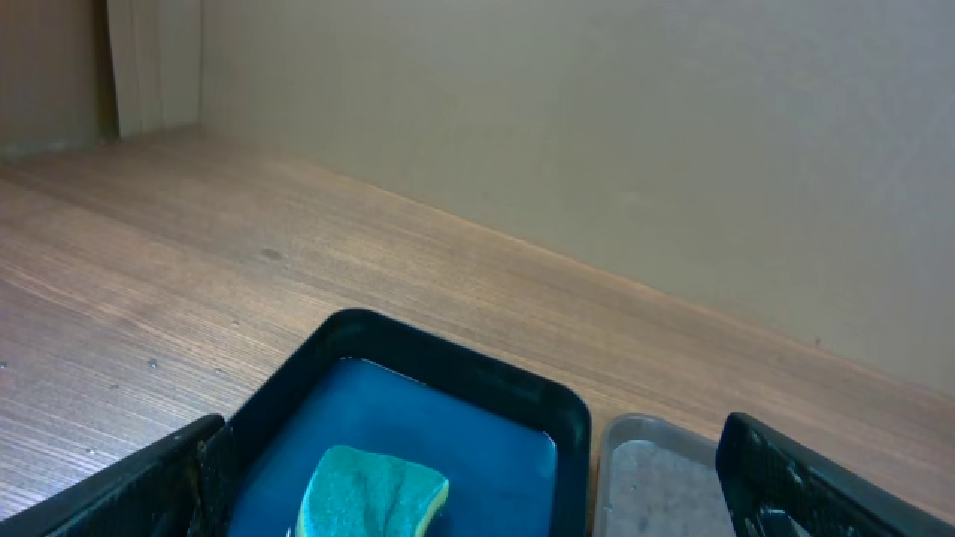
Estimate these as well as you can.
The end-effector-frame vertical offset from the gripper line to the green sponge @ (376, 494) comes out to 12.7cm down.
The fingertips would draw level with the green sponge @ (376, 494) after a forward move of 8.9cm.
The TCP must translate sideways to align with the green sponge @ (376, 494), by 4.9cm to the left.
